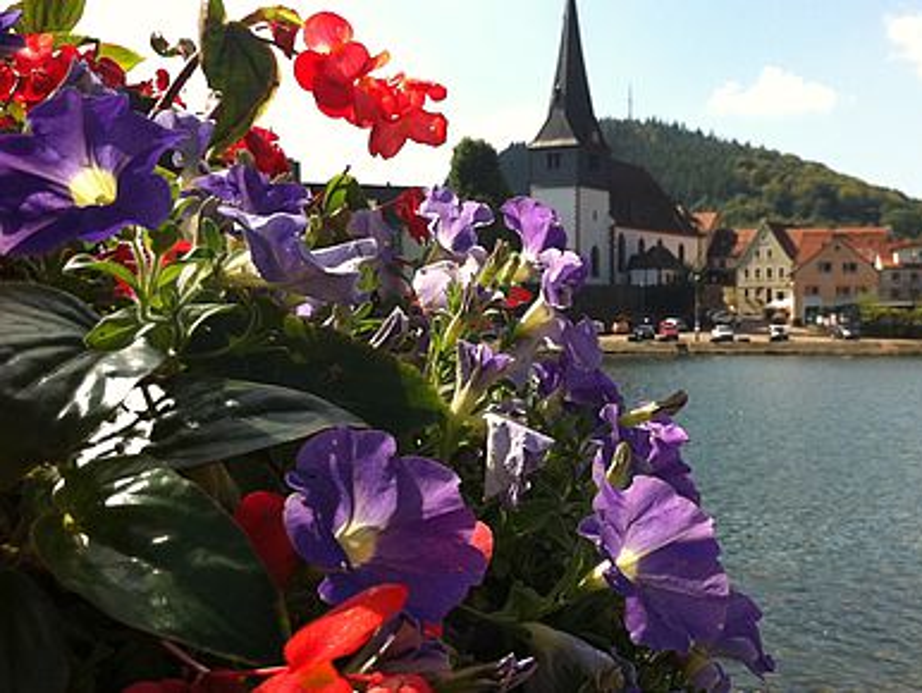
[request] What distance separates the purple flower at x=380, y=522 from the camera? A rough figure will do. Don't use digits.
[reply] six hundred thirty-nine millimetres
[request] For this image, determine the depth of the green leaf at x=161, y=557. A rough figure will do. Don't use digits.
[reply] six hundred thirty-seven millimetres
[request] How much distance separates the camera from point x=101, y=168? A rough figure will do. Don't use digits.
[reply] six hundred thirty-eight millimetres
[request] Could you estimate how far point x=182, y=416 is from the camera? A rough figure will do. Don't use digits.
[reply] six hundred thirty-nine millimetres
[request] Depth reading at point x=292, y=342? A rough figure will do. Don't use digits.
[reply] six hundred forty-two millimetres
